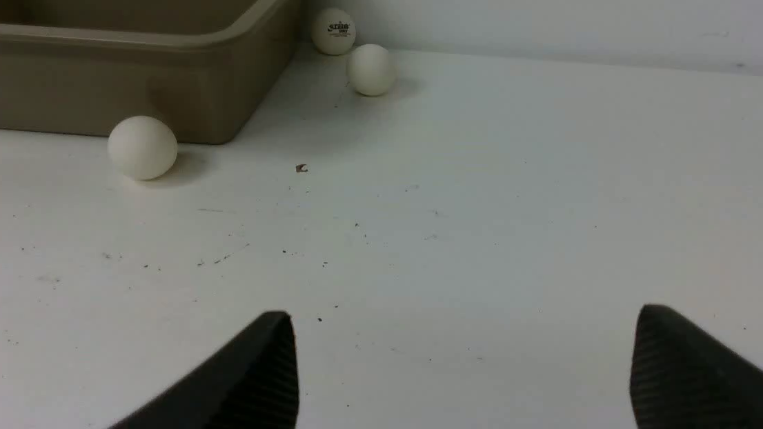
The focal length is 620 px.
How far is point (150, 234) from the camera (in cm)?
36.7
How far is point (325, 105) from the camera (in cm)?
49.8
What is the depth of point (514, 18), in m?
0.57
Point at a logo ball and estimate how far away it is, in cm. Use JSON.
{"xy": [333, 30], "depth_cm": 55.3}
